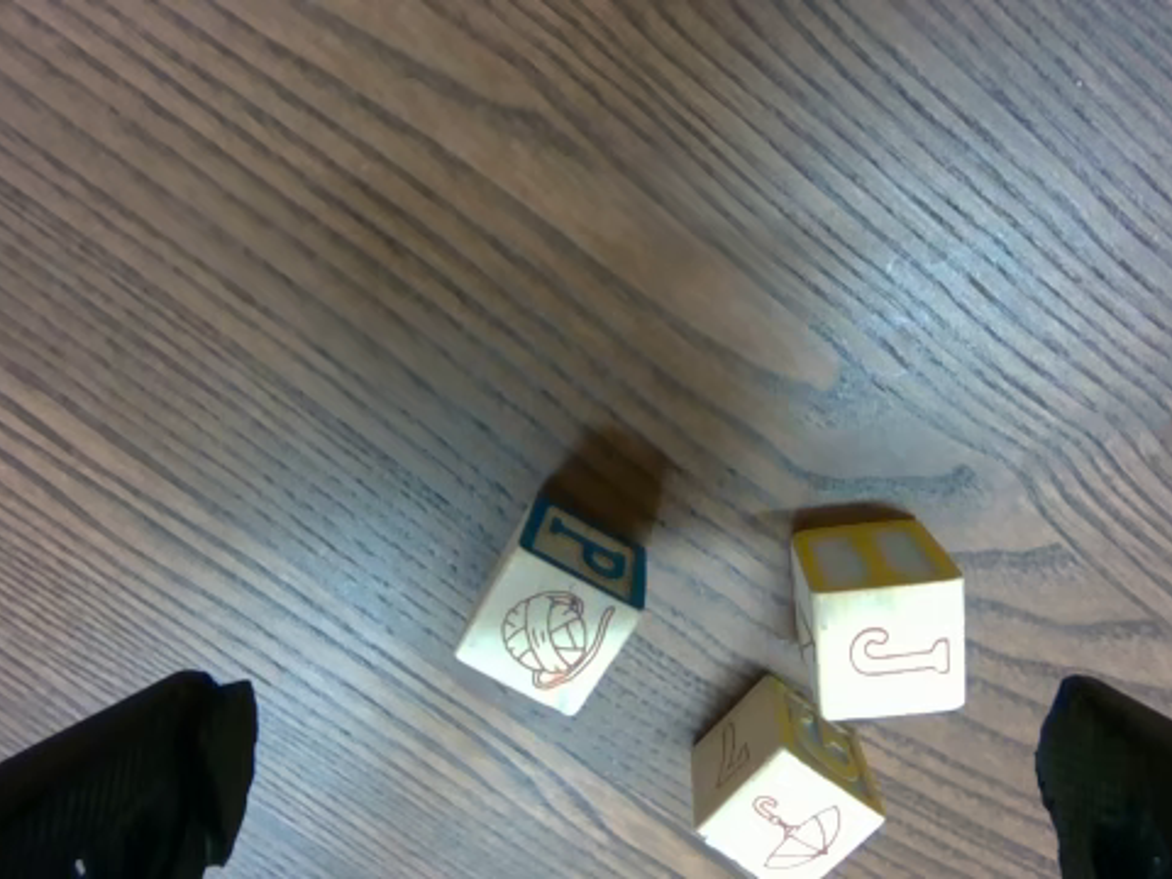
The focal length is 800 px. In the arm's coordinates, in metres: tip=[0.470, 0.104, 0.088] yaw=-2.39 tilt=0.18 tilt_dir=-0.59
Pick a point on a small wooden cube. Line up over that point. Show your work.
Small wooden cube: pixel (555, 614)
Spot straight below the gripper: (628, 474)
Offset right in the image ≈ -0.013 m
Offset up in the image ≈ -0.020 m
Image right, in the arm's axes = (cos(yaw), sin(yaw)) = (cos(-2.39), sin(-2.39)) = (-0.731, -0.683)
Image up, in the arm's axes = (-sin(yaw), cos(yaw)) = (0.683, -0.731)
Move = offset right × image right + offset up × image up = -0.013 × (-0.731, -0.683) + (-0.020) × (0.683, -0.731) = (-0.004, 0.023) m
Target = tip + move = (0.470, 0.104) + (-0.004, 0.023) = (0.466, 0.127) m
Length of the move = √((-0.004)² + 0.023²) = 0.023 m
Lined up before the move (within 0.02 m)? 0.023 ≥ 0.02, so no
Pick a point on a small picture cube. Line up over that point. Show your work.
Small picture cube: pixel (875, 575)
Spot straight below the gripper: (628, 474)
Offset right in the image ≈ 0.051 m
Offset up in the image ≈ -0.011 m
Image right, in the arm's axes = (cos(yaw), sin(yaw)) = (cos(-2.39), sin(-2.39)) = (-0.731, -0.683)
Image up, in the arm's axes = (-sin(yaw), cos(yaw)) = (0.683, -0.731)
Move = offset right × image right + offset up × image up = 0.051 × (-0.731, -0.683) + (-0.011) × (0.683, -0.731) = (-0.045, -0.027) m
Target = tip + move = (0.470, 0.104) + (-0.045, -0.027) = (0.425, 0.077) m
Length of the move = √((-0.045)² + (-0.027)²) = 0.052 m
Lined up before the move (within 0.02 m)? 0.052 ≥ 0.02, so no
